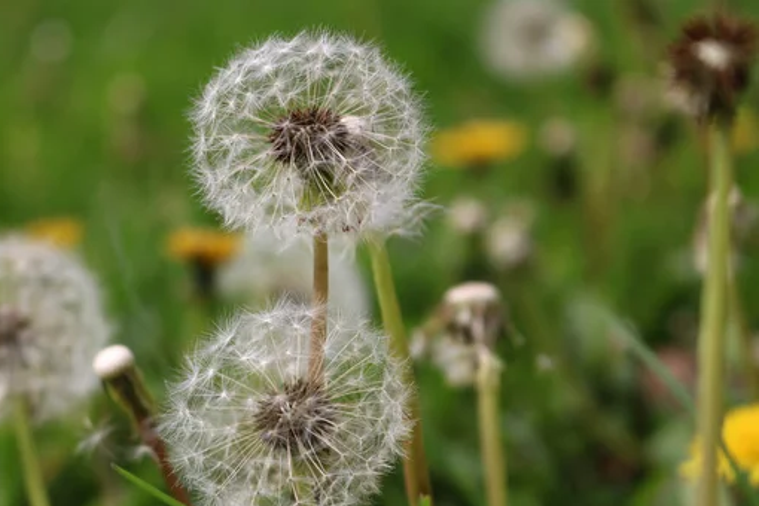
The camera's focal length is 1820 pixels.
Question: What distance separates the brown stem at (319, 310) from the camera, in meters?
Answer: ~0.316 m

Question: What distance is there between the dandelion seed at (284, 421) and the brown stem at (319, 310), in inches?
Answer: ~0.9 in

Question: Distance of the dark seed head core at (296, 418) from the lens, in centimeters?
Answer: ~32.3 cm

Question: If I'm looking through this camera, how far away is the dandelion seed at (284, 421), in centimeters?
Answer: ~32.3 cm

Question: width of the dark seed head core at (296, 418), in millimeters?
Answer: ~14 mm

